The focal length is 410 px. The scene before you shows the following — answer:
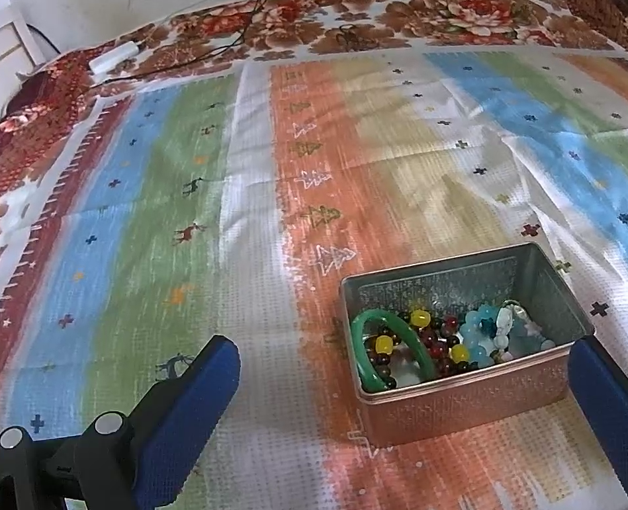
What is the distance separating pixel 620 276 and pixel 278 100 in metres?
0.547

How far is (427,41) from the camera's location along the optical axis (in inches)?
31.92

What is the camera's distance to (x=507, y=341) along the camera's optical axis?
0.255 metres

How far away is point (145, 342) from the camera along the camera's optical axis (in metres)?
0.313

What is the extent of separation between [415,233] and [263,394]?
0.677ft

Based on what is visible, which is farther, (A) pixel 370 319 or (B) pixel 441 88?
(B) pixel 441 88

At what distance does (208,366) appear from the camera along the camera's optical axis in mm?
103

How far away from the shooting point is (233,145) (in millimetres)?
539

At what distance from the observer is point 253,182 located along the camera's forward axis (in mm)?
466

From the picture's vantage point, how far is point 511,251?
25.2 centimetres

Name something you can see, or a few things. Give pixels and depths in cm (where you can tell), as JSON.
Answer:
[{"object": "white adapter", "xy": [113, 55], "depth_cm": 90.9}, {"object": "floral bedspread", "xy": [462, 14], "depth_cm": 86.8}, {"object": "green bangle", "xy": [380, 341]}, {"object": "lidless rose-gold metal tin", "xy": [466, 404], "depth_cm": 20.5}, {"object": "striped cloth", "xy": [330, 163], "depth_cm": 48.2}]

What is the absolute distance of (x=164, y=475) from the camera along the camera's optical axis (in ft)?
0.250

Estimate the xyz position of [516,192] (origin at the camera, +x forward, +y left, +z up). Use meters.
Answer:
(0.394, -0.216, 0.066)

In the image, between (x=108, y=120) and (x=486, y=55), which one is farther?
(x=486, y=55)

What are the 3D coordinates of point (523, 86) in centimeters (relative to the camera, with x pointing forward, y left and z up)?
(60.8, -36.3, 30.2)

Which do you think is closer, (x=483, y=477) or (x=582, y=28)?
(x=483, y=477)

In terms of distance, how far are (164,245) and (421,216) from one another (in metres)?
0.264

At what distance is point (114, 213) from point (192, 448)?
0.437 meters
